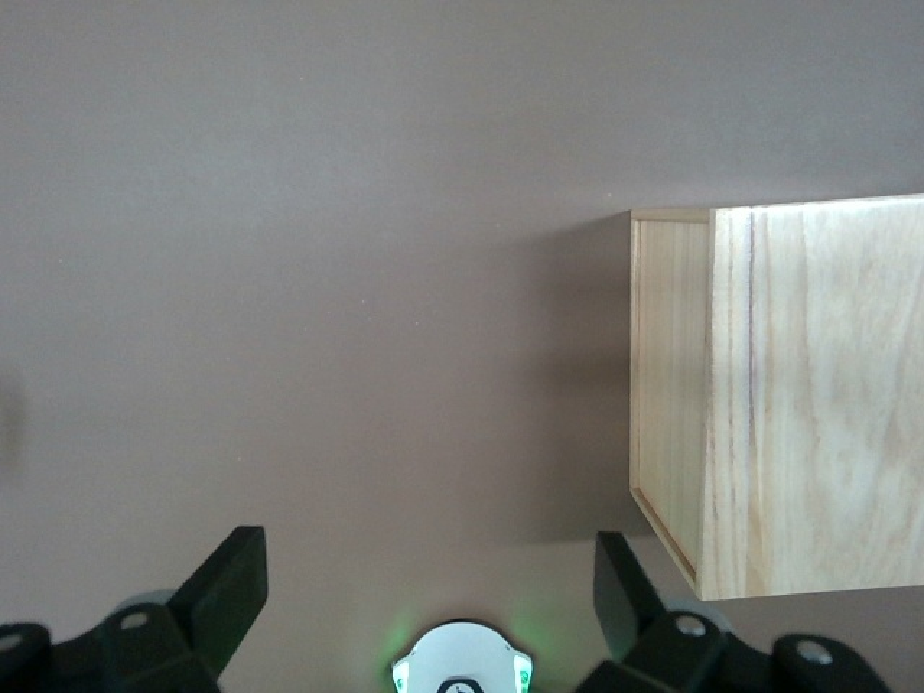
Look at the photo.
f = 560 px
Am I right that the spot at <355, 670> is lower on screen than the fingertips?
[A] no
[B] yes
B
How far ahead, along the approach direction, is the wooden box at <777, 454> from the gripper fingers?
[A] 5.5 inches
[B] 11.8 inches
B
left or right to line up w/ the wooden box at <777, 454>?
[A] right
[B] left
A
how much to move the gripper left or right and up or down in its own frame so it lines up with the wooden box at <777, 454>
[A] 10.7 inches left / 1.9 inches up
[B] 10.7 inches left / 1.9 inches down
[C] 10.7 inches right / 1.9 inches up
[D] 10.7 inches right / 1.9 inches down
D
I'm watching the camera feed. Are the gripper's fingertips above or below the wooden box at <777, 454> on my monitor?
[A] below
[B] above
A
